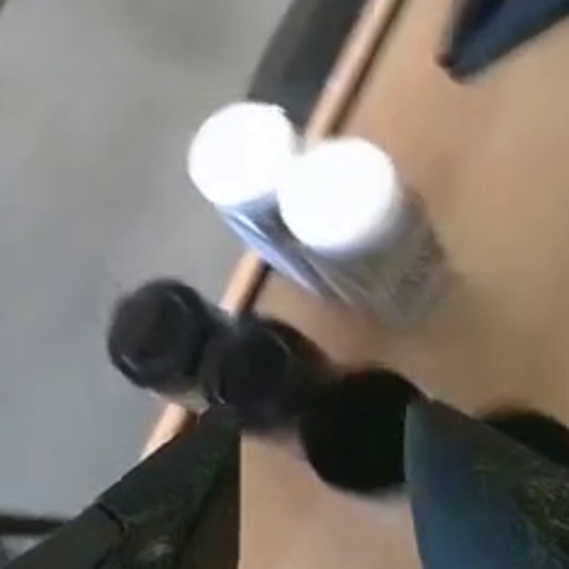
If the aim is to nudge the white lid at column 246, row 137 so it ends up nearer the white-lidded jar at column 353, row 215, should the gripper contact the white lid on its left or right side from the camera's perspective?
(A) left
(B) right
(A) left
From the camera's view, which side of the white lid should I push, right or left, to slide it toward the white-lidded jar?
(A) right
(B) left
(B) left
